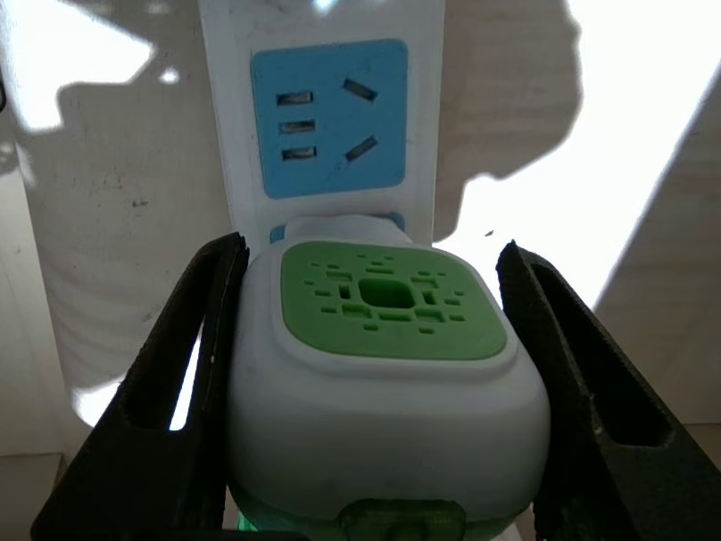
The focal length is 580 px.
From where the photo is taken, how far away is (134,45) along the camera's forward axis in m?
0.14

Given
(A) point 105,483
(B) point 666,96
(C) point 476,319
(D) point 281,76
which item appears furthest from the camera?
(B) point 666,96

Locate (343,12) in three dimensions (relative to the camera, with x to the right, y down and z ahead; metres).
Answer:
(-0.004, -0.057, 0.127)

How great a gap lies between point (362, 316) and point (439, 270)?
1.9 cm

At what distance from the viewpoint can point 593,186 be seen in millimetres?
195

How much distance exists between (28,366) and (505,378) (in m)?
1.37

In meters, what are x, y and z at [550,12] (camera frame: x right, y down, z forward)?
(0.051, -0.069, 0.158)

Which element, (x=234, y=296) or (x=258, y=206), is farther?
(x=258, y=206)

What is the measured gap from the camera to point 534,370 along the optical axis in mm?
85

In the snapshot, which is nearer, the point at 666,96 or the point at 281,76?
the point at 281,76

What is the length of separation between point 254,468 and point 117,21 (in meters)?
0.12

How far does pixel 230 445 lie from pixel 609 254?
178 mm

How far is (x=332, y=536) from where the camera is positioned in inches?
3.00

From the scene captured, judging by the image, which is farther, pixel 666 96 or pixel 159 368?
pixel 666 96

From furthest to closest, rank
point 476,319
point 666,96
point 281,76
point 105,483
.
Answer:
point 666,96, point 281,76, point 476,319, point 105,483

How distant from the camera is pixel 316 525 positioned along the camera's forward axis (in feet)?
0.24

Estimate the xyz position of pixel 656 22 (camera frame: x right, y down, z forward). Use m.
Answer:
(0.082, -0.069, 0.165)

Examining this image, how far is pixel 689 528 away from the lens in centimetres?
6.3

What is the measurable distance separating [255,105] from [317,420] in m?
0.08

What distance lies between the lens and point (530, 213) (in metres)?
0.20

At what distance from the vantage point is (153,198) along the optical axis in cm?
16.8

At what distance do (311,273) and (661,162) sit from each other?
0.15 meters

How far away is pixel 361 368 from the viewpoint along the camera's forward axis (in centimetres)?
7.6
